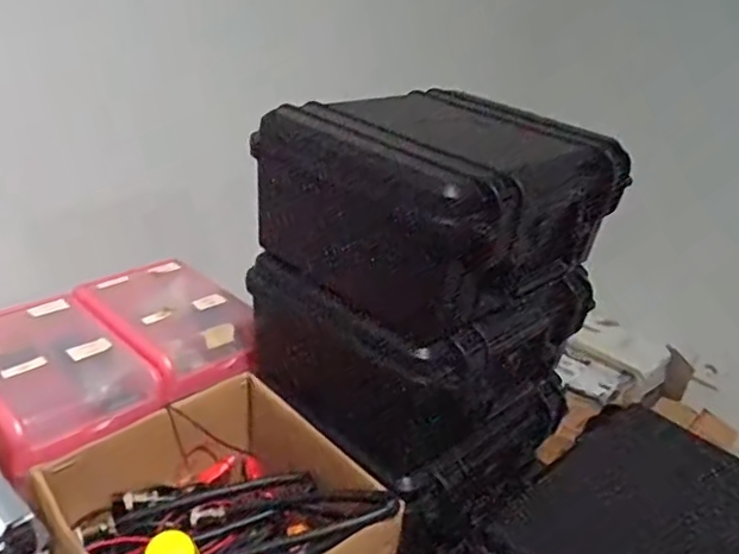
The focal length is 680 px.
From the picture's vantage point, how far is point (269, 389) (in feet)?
2.05

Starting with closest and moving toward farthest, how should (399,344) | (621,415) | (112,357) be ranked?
(399,344)
(112,357)
(621,415)

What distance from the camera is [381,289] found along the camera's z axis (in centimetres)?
54.1

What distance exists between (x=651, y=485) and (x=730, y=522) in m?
0.07

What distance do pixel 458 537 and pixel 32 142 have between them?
0.64 metres

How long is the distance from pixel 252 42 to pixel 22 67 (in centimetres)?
27.6

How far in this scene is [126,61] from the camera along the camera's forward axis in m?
0.76

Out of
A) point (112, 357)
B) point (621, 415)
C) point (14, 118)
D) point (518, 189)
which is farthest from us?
point (14, 118)

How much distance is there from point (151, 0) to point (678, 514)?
2.444 ft

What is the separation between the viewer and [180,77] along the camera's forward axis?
759 mm

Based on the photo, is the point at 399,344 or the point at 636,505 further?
the point at 636,505

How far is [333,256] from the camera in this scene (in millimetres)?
559

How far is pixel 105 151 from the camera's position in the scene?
0.80 meters

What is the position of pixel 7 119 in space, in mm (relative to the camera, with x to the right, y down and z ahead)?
(-417, -182, 782)

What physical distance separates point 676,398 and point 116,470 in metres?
1.80

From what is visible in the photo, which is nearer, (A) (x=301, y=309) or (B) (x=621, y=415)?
(A) (x=301, y=309)

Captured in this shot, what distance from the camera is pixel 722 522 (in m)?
0.63

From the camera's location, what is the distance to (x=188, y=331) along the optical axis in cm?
70.3

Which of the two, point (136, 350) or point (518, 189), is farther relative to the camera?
point (136, 350)

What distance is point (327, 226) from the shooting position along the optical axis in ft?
1.82

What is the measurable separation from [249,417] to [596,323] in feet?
5.24

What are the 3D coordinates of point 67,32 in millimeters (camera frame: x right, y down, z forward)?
(-336, -272, 753)

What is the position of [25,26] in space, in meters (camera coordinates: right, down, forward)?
(-0.382, -0.278, 0.753)
